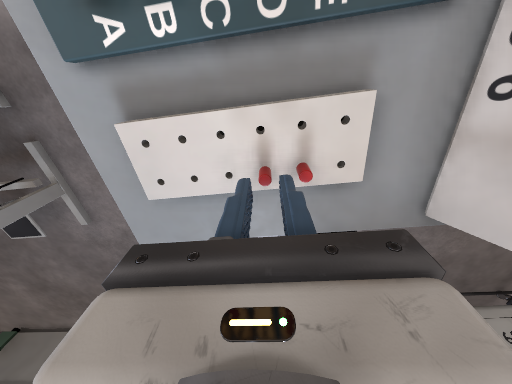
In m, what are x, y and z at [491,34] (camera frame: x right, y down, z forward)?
(0.176, -0.118, 0.144)

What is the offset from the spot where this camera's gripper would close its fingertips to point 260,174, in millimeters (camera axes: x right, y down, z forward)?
(-4, -11, 9)

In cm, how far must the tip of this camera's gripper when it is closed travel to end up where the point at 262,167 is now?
2.8

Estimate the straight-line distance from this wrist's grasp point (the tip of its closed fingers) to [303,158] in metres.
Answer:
0.048

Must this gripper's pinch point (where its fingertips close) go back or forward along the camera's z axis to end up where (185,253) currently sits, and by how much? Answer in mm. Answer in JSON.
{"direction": "back", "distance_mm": 89}

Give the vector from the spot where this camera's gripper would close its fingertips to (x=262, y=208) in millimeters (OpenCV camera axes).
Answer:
(0, 24, 68)

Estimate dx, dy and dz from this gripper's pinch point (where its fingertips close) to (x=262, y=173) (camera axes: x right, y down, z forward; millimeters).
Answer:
(-2, -12, 8)

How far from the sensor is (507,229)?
0.166m

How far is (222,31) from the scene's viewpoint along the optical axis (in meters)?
0.142

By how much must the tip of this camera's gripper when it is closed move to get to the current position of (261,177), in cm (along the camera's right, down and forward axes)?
(-0.3, -0.8, 0.6)

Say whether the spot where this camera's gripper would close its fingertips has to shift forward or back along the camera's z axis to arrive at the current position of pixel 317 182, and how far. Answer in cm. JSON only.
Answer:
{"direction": "forward", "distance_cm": 2.8}

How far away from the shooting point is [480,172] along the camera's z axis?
17.0 cm

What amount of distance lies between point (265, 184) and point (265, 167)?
0.063ft

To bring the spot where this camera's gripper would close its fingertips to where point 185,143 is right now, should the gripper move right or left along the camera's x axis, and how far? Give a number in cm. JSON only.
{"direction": "left", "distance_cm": 7.3}

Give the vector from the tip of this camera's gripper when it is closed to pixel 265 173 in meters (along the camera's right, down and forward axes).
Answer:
(0.000, -0.012, 0.007)

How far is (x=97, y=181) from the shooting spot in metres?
1.221

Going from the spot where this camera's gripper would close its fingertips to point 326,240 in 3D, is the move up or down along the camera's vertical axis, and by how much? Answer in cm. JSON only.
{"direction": "down", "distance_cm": 2.2}

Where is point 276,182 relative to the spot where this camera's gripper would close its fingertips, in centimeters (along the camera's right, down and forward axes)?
(1.2, -0.5, 3.0)
